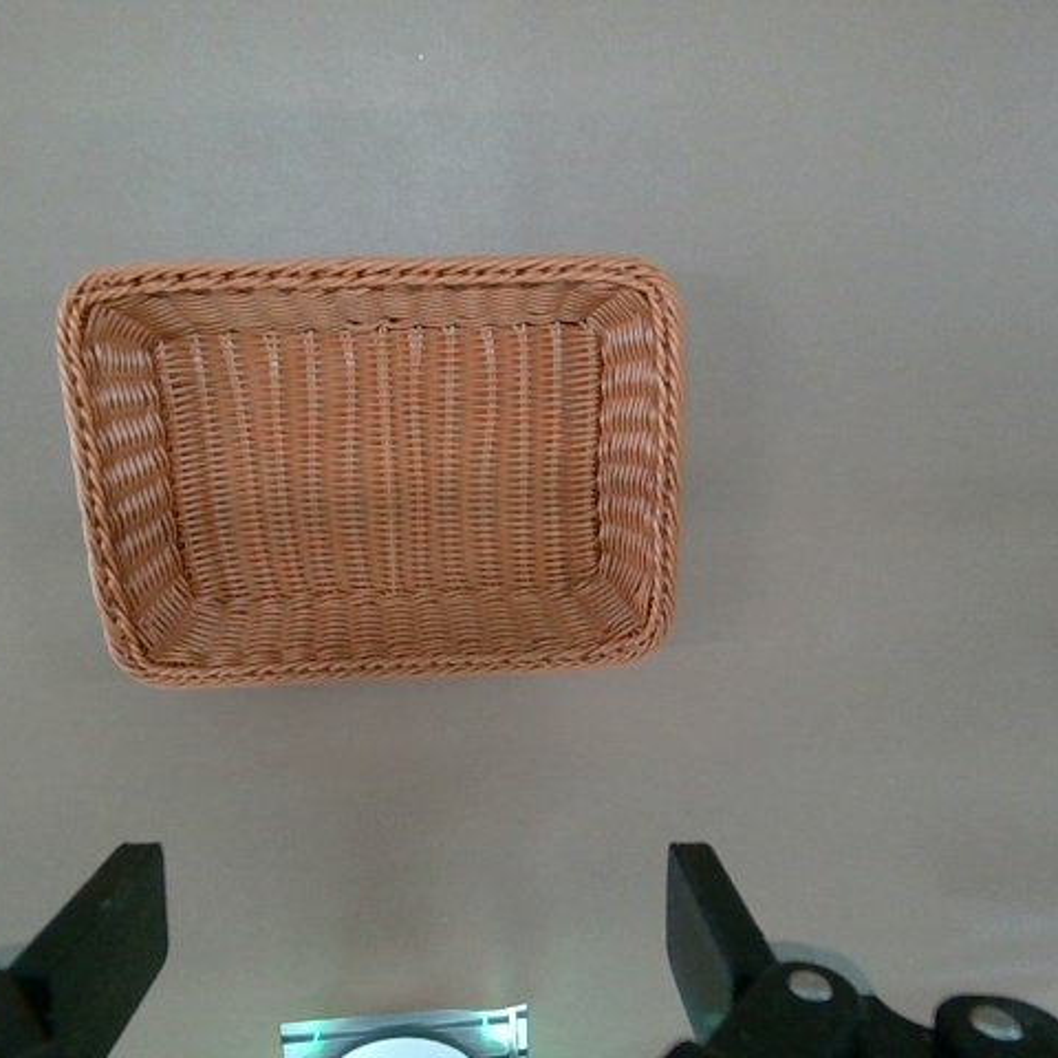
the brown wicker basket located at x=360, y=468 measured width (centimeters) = 24.2
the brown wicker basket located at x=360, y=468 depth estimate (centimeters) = 54.4
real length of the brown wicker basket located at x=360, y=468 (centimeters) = 34.0
